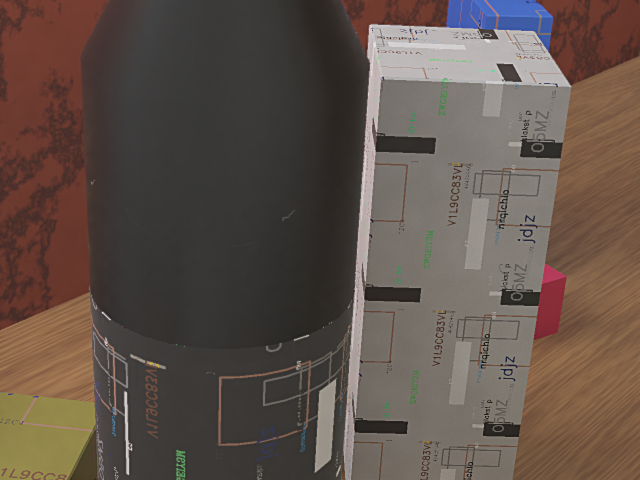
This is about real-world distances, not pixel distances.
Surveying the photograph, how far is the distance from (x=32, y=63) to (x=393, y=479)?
0.53m

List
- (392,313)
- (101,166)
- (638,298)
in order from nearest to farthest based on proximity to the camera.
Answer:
1. (101,166)
2. (392,313)
3. (638,298)

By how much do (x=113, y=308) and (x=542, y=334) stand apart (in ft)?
1.21

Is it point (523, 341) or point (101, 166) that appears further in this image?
point (523, 341)

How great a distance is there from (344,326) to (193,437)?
0.06 m

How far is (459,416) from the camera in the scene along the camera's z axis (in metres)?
0.50

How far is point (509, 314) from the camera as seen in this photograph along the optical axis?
478 mm

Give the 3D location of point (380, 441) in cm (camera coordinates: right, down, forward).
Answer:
(2.6, 8.7, 50.4)

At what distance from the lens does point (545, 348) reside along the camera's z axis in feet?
2.18

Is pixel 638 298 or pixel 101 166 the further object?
pixel 638 298

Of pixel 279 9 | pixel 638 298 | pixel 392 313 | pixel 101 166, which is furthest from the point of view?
pixel 638 298

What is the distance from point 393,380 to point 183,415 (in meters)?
0.14

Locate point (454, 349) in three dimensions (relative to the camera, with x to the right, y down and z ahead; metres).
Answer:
(0.056, 0.045, 0.484)

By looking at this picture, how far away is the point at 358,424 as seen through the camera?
1.640 ft

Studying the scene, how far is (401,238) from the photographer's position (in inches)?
18.16

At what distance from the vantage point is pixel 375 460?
1.668 feet

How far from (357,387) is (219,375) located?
0.14 meters

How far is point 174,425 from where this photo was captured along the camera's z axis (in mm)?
367

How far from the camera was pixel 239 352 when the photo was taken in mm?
354

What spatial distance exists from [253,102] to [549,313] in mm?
388

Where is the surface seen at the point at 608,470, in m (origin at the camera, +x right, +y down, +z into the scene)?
(0.139, 0.111, 0.565)

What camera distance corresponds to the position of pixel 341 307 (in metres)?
0.37

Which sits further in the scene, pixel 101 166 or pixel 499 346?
pixel 499 346
